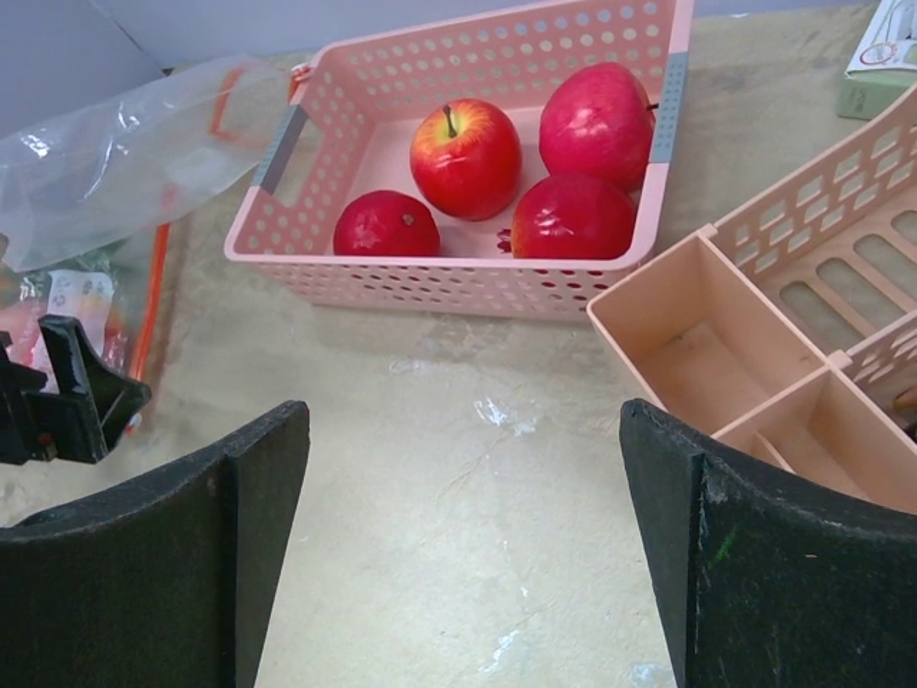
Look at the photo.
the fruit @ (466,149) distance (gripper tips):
265 mm.
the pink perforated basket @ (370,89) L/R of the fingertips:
Left.
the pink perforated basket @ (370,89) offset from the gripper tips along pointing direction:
402 mm.
